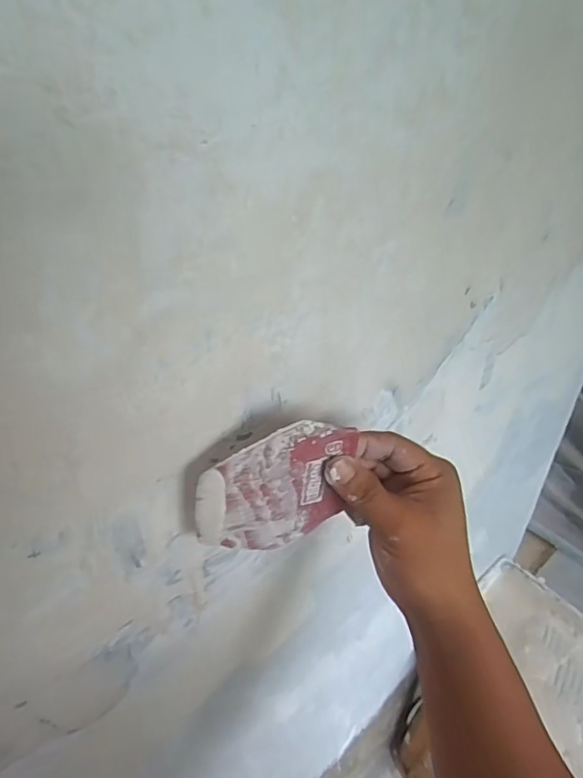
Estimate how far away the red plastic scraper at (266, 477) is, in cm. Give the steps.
Edge pixels: (195, 525), (358, 441)
True size ≈ 11.3 cm
Apparent size = √((358 − 195)² + (525 − 441)²) = 183 px
Focal length ≈ 540 px
Depth = focal length × true size / apparent size = 540 × 11.3 / 183 = 33.3 cm
